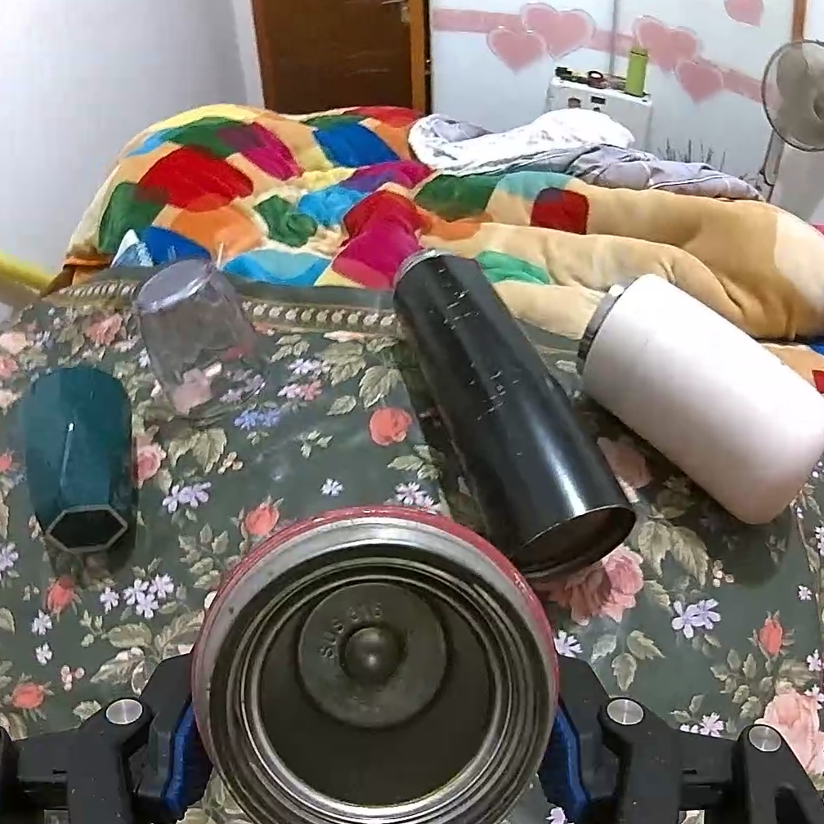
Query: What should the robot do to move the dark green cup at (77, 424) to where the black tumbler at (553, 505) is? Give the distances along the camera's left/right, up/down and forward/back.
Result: Right: 0.219 m / down: 0.039 m / back: 0.049 m.
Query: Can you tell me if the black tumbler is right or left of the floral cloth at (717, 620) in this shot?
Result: Left.
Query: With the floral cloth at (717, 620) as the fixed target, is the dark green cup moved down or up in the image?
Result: Down.
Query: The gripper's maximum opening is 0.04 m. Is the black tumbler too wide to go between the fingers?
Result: Yes.
